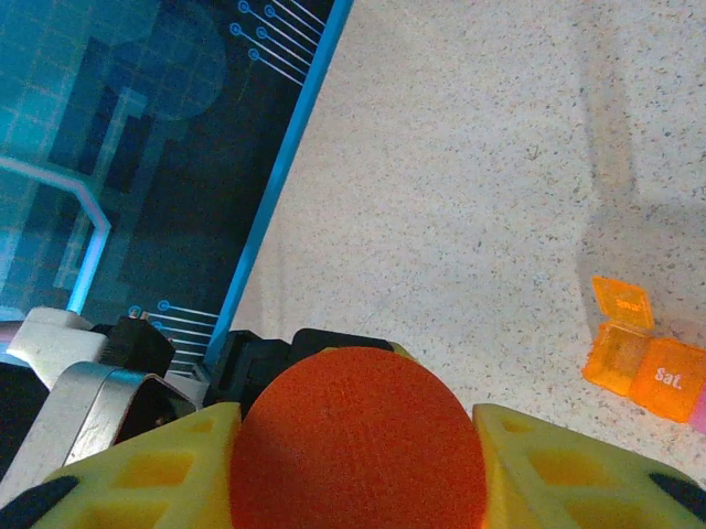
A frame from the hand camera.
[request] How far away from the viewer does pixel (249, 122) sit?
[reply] 28.0 inches or so.
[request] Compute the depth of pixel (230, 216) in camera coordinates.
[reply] 28.7 inches or so.
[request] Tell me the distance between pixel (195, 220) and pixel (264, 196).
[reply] Straight line: 4.8 inches.
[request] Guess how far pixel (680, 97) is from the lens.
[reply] Roughly 11.0 inches.
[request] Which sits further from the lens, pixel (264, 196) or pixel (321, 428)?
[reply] pixel (264, 196)
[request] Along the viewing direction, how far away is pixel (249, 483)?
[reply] That's 2.9 inches.
